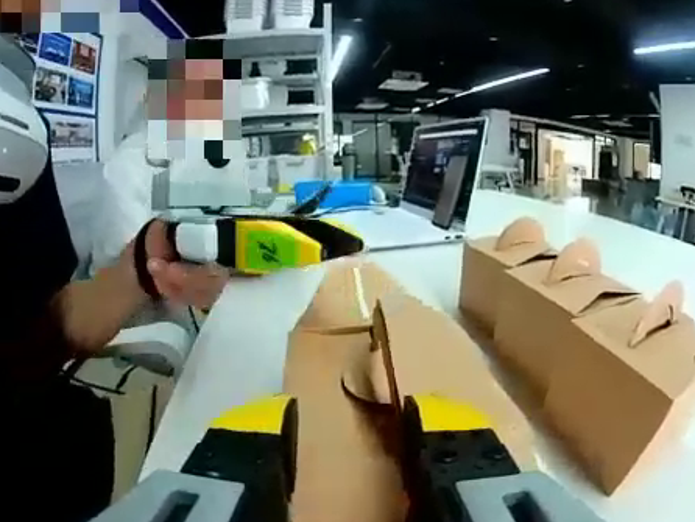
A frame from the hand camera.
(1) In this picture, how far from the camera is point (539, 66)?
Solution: Roughly 3497 millimetres from the viewpoint.
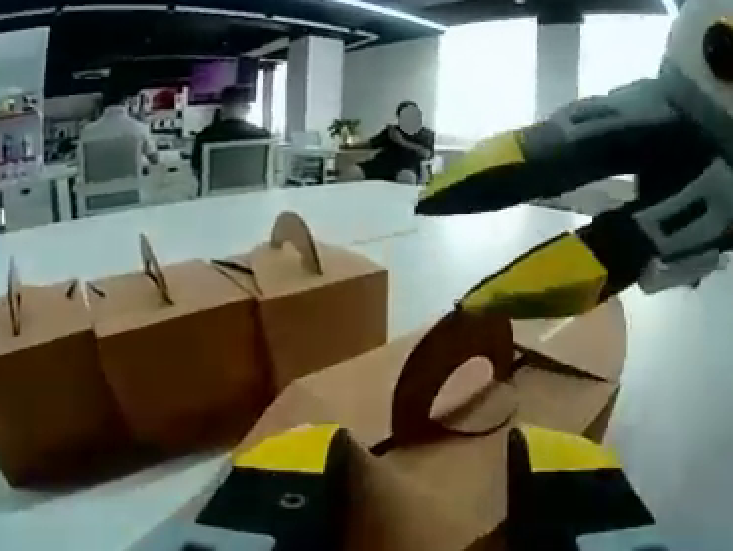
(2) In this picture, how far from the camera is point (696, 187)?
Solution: Roughly 122 millimetres from the viewpoint.
